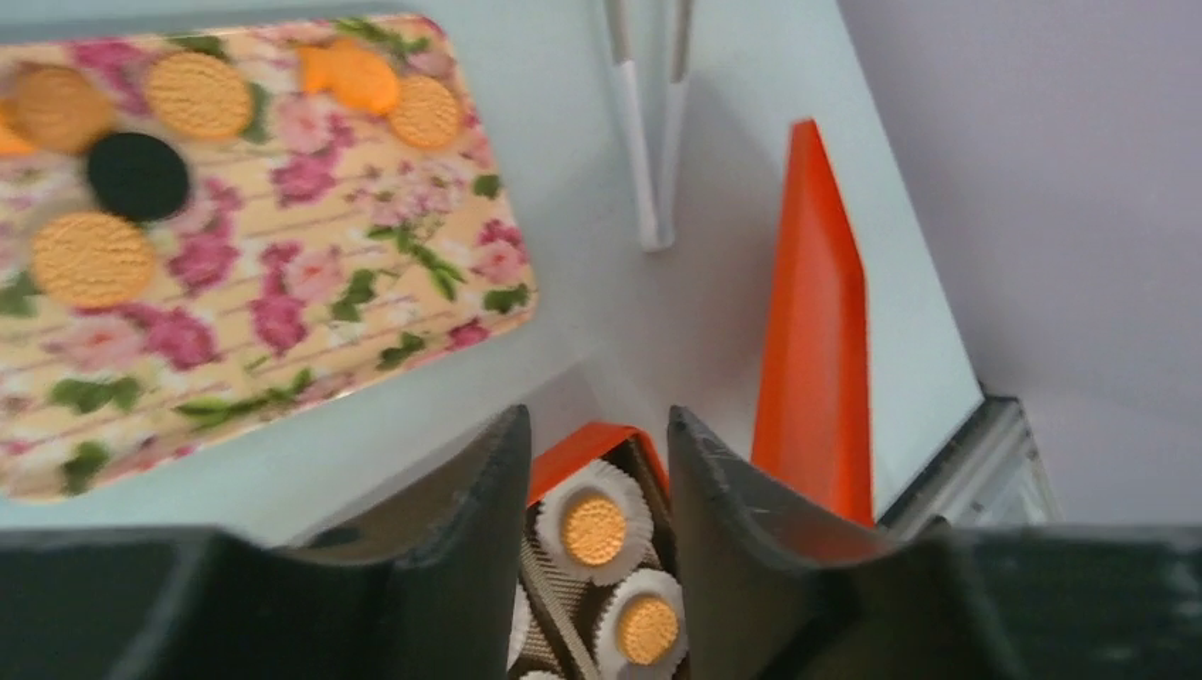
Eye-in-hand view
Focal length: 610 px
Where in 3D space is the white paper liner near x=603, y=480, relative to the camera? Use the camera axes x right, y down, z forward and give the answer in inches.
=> (0.0, 3.9, 17.3)
